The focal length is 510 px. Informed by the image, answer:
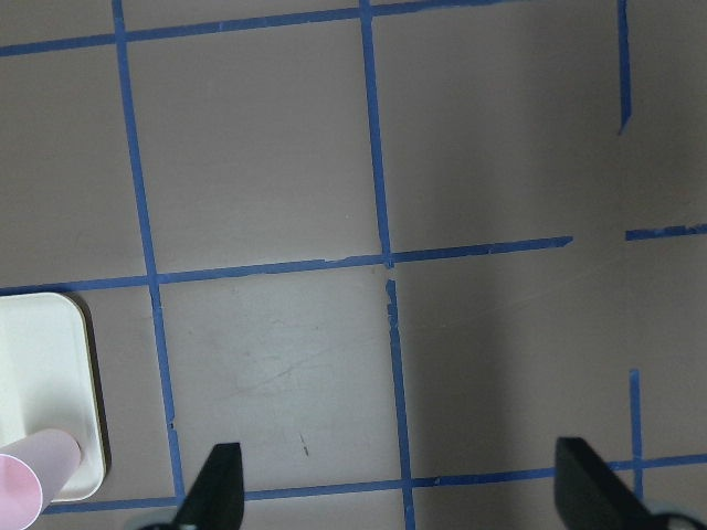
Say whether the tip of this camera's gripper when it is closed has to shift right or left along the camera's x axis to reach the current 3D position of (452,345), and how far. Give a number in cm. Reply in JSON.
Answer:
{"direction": "right", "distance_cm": 8.6}

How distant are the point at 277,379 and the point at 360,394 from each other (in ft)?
0.287

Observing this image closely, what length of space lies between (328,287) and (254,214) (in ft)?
0.344

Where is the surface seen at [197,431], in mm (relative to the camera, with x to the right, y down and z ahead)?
(-168, 173, 540)

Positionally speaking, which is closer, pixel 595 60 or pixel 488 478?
pixel 595 60

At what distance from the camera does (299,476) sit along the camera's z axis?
1.780 ft

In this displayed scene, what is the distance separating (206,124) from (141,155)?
0.072 metres

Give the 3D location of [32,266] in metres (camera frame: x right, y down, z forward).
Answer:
(-0.334, 0.000, 0.527)

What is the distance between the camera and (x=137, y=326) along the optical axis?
0.530 meters

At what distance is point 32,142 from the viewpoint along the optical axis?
0.514 metres

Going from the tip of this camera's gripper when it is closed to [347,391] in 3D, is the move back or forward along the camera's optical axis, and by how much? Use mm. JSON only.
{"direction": "forward", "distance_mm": 372}

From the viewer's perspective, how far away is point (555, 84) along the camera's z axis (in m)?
0.496

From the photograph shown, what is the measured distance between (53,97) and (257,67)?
207 millimetres

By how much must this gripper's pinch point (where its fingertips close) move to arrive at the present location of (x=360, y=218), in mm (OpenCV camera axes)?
(-8, -107, 354)

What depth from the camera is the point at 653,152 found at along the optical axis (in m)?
0.501

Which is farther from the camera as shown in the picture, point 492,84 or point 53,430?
point 53,430

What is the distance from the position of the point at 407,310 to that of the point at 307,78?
250mm

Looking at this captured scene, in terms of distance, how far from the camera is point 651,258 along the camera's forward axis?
1.677ft

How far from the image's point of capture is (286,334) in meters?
0.528

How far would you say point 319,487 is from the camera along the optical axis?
1.783ft

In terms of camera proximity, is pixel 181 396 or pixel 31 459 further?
pixel 181 396

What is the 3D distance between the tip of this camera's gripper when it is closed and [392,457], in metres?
0.405

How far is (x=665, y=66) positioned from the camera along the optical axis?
1.614 feet

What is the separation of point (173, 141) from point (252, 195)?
94 millimetres

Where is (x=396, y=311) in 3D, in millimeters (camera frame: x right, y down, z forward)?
(40, 46, 523)
